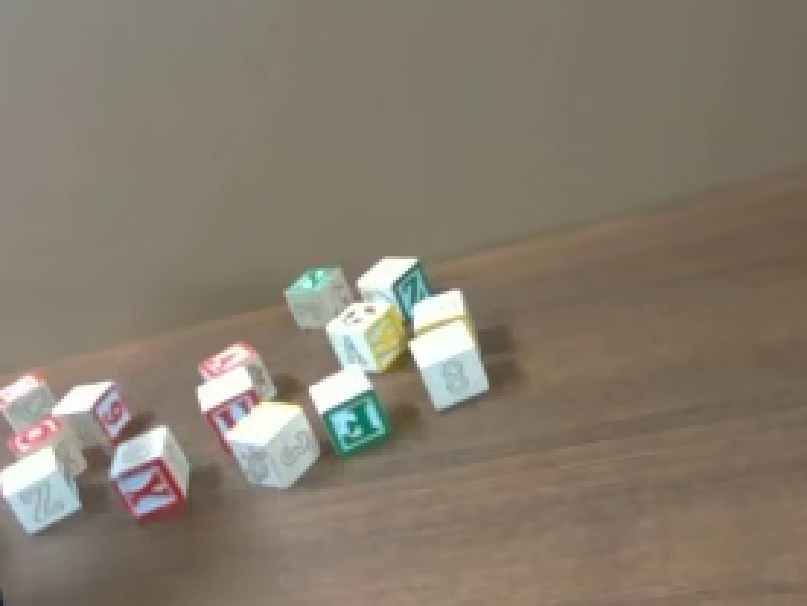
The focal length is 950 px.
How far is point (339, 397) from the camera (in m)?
0.476
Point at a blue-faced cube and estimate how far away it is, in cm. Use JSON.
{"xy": [321, 295], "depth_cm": 60.7}
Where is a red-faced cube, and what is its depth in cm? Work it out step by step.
Position in the image: (147, 461)
Edges: (135, 440), (168, 515)
Apparent size = √((168 - 135)² + (515 - 440)²) = 82 px
Actual size ≈ 4.2 cm
Distance = focal length × actual size / apparent size = 950 × 4.2 / 82 = 48.7 cm
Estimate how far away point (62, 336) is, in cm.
72.2
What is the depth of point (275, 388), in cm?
56.7
